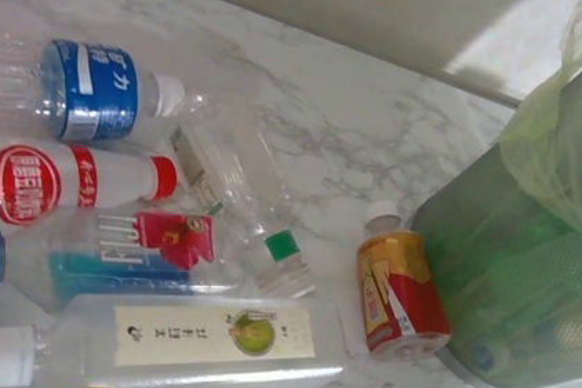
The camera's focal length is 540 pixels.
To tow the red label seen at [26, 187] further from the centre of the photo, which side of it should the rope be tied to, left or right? Left.
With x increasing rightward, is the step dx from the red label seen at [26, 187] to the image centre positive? Yes.
